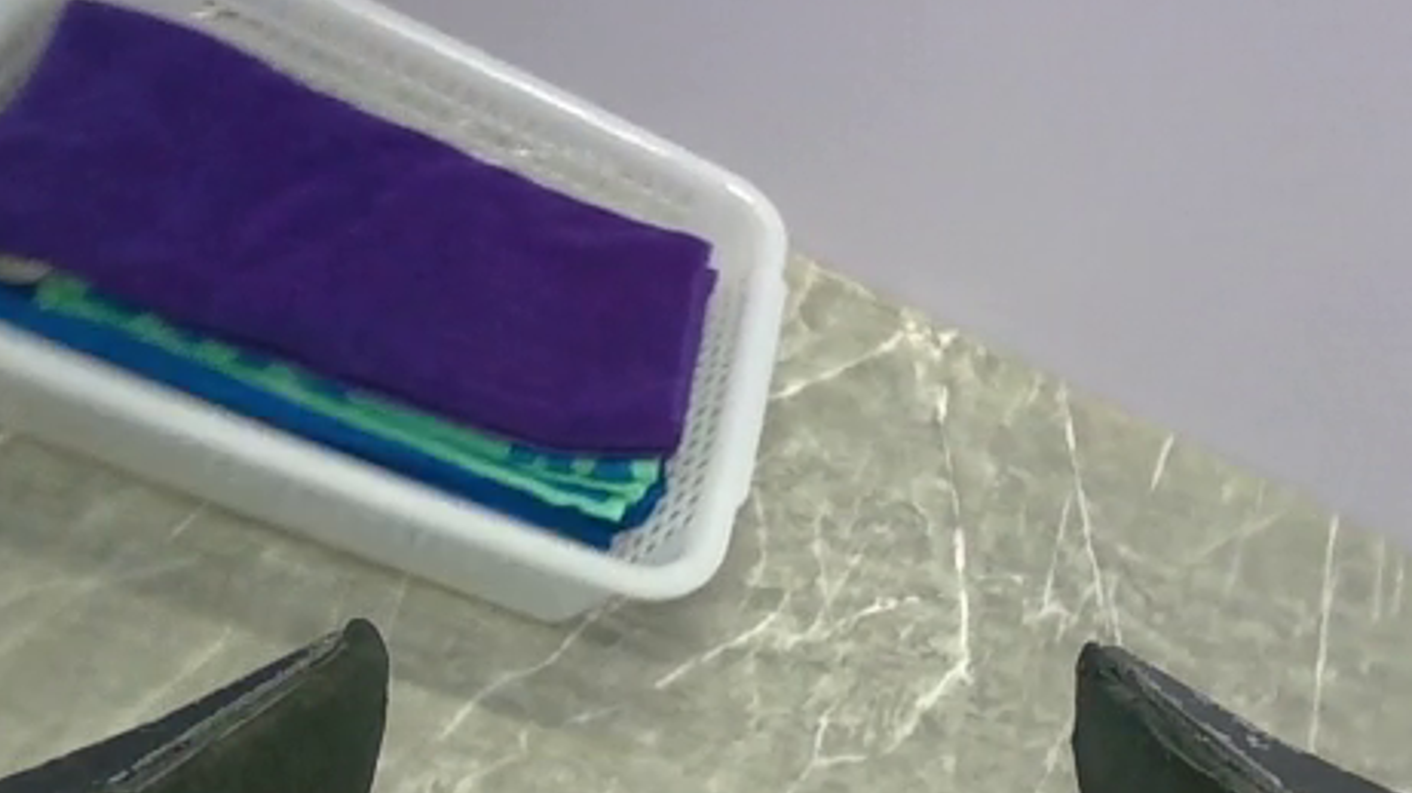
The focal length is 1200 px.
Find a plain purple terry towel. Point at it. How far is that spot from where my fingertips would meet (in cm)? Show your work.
Where the fingertips would meet: at (726, 665), depth ≈ 14.9 cm
Plain purple terry towel: at (169, 169), depth ≈ 47.0 cm
Ahead = object depth − fingertip depth = 47.0 − 14.9 = 32.1 cm
Right of the fingertips ≈ -23.3 cm
Down from the fingertips ≈ -15.7 cm
Distance = √(ahead² + right² + down²) = √(32.1² + (-23.3)² + (-15.7)²) = 42.7 cm
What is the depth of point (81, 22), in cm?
48.2
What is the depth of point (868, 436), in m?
0.709
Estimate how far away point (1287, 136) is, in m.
0.657
